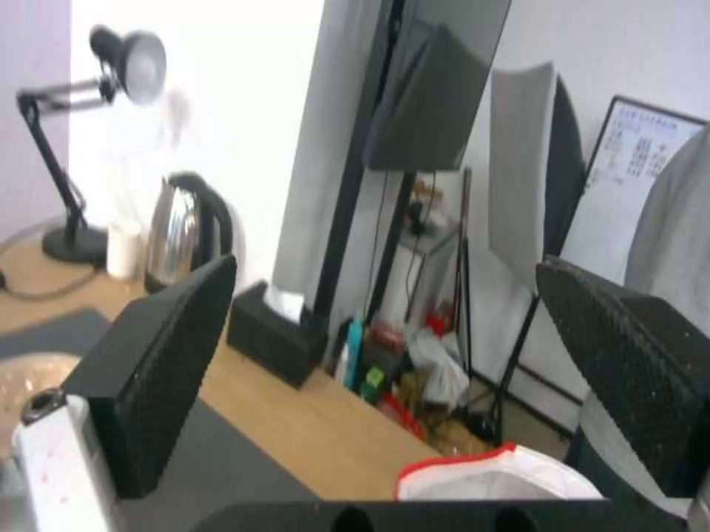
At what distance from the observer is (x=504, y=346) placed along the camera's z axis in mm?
3243

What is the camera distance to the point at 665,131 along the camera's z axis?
7.051 ft

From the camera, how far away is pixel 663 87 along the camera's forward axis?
2.31 m

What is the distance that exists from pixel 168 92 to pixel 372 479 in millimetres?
901

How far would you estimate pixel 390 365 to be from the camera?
135.8 cm

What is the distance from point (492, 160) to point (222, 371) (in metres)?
1.54

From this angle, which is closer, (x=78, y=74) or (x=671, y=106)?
(x=78, y=74)

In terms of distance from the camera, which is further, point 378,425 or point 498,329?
point 498,329

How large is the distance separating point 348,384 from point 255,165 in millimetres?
591

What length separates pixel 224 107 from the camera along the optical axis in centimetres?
89.8

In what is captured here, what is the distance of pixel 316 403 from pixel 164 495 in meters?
0.34

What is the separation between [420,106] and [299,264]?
451 millimetres

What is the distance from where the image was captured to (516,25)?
8.764ft

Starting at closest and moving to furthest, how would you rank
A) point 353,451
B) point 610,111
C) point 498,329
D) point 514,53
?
point 353,451 < point 610,111 < point 514,53 < point 498,329

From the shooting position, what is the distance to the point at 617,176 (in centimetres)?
229.3

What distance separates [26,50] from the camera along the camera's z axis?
1.05 meters

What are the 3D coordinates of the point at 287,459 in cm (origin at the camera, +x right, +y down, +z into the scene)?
(-12.9, 26.9, 66.5)

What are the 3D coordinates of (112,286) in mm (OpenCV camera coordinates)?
(-596, 36, 868)

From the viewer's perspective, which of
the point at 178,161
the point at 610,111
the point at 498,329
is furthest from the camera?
the point at 498,329

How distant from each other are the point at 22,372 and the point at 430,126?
92.2 cm

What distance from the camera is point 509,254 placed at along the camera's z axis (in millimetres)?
1832

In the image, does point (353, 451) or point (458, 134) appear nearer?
point (353, 451)

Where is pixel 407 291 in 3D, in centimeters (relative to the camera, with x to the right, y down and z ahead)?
(26.0, 9.7, 185.6)
